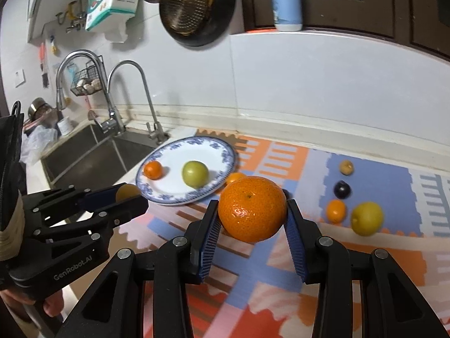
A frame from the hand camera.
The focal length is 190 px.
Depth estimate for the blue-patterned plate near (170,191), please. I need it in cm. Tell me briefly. The camera is separated from the blue-patterned plate near (170,191) by 33 centimetres.
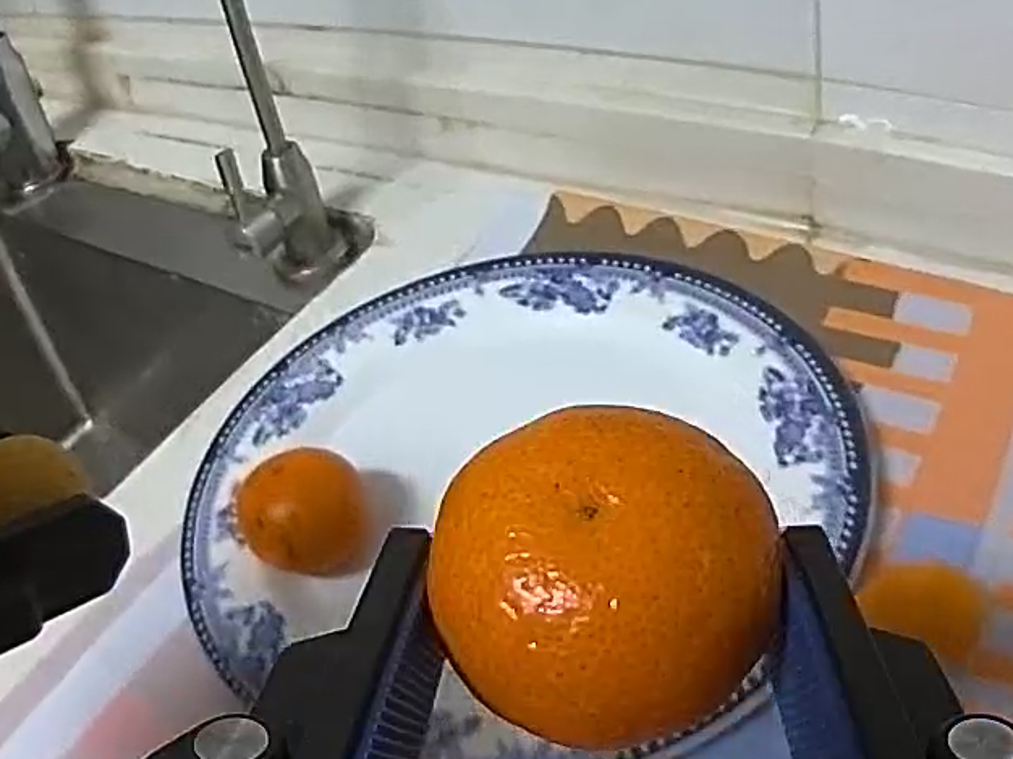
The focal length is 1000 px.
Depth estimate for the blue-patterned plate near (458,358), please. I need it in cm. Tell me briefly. The camera is separated from the blue-patterned plate near (458,358) by 36 centimetres.
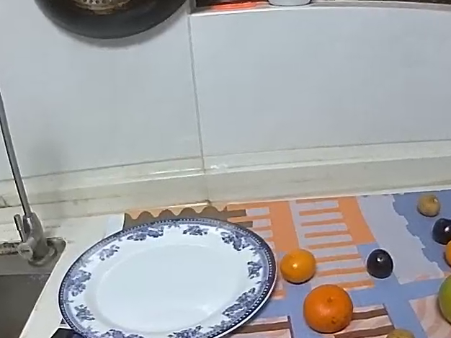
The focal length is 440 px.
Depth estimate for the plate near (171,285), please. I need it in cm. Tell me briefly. The camera is separated from the plate near (171,285) by 43 centimetres.
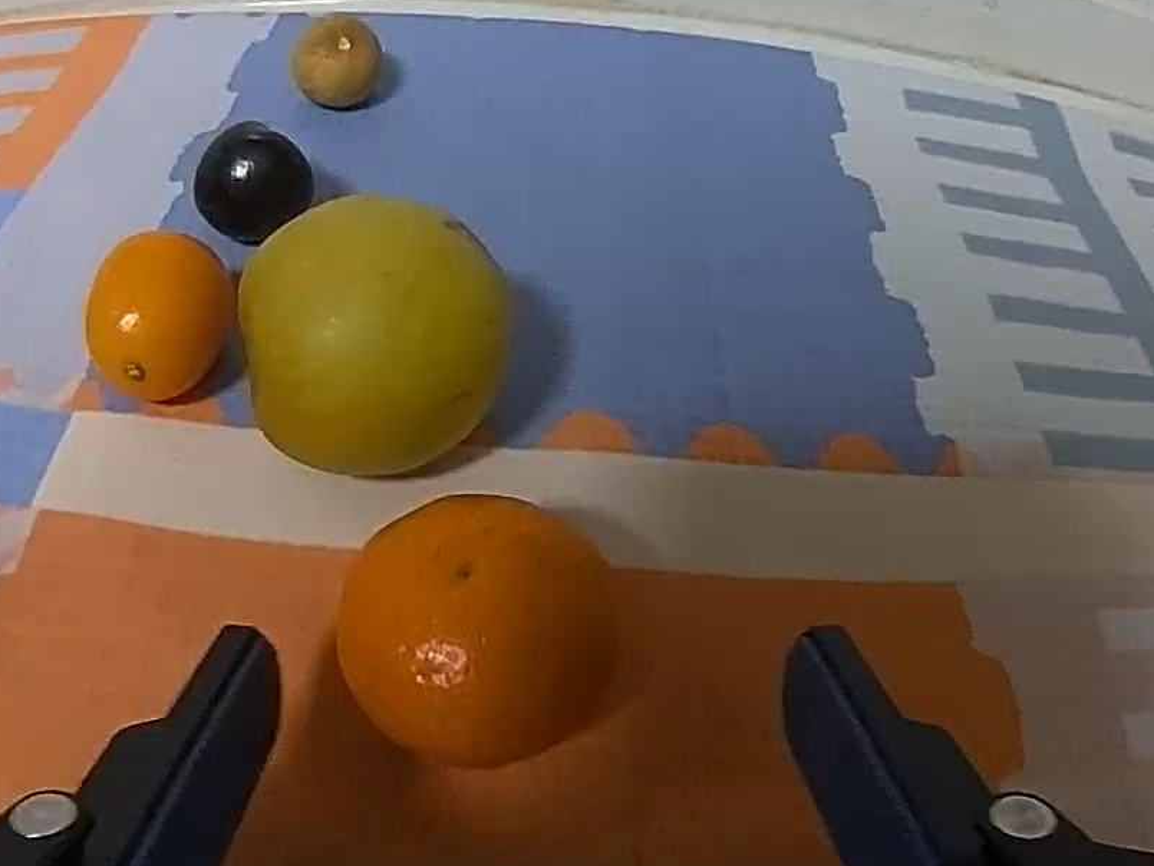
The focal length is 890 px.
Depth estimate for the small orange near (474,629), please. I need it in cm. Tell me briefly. The camera is separated from the small orange near (474,629) by 11 centimetres.
